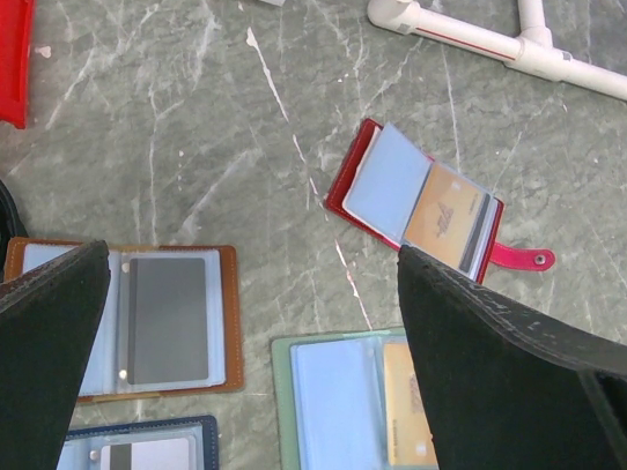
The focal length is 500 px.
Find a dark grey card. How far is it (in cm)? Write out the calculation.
Location: (169, 313)
Opposite edges: (167, 258), (167, 381)
Size in pixels = 381 − 258 = 123 px
Real size ≈ 8.4 cm
Depth = focal length × real size / size in pixels = 500 × 8.4 / 123 = 34.1 cm
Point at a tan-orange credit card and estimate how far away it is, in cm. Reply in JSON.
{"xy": [411, 440], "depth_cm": 37.0}
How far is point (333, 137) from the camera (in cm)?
45.2
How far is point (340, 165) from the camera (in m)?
0.444
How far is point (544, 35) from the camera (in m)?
0.542
